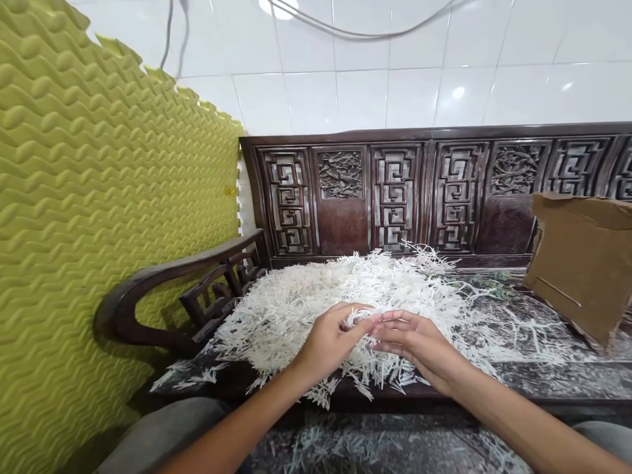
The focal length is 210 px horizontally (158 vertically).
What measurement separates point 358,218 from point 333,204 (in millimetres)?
110

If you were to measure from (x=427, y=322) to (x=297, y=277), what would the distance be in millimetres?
504

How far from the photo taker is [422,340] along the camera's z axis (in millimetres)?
222

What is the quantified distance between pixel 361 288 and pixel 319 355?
35.0 cm

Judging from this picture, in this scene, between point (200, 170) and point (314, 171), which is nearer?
point (200, 170)

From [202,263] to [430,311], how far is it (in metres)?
0.559

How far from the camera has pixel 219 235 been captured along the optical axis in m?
0.773

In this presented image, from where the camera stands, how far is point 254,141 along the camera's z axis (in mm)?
714

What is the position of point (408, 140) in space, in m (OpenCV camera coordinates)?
(0.295, -0.405, 0.619)

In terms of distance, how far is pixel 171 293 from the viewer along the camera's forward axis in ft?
1.900

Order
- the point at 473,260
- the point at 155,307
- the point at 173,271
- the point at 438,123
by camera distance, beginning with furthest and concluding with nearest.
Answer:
the point at 438,123 > the point at 473,260 > the point at 155,307 > the point at 173,271

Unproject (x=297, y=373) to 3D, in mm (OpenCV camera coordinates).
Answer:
(-19, 200, 232)

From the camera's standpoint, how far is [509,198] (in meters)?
0.618

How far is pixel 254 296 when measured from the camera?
2.177ft

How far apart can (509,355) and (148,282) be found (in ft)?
2.345

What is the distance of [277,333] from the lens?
1.579ft

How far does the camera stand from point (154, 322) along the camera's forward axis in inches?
21.15

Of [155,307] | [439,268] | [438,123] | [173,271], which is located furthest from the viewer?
[438,123]

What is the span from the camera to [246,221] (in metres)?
0.942

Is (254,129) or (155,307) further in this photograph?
(254,129)

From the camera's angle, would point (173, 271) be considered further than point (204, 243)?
No

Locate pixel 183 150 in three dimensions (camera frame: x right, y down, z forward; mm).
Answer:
(-264, -233, 478)

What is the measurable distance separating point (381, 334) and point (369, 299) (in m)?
0.270
